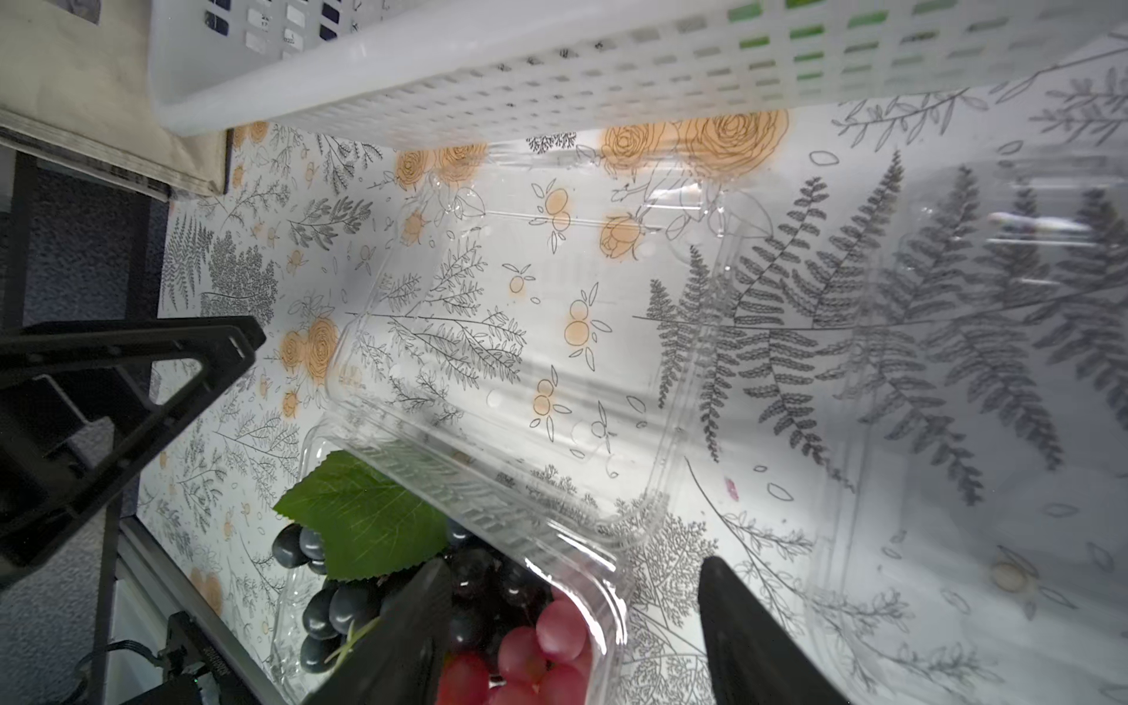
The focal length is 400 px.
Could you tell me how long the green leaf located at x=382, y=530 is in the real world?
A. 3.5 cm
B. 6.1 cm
B. 6.1 cm
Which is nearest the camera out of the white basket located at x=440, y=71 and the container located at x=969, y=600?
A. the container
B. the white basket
B. the white basket
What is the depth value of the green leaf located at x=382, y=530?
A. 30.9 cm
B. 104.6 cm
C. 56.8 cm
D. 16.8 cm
D. 16.8 cm
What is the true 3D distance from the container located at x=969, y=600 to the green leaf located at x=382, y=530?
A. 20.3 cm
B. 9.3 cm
A. 20.3 cm
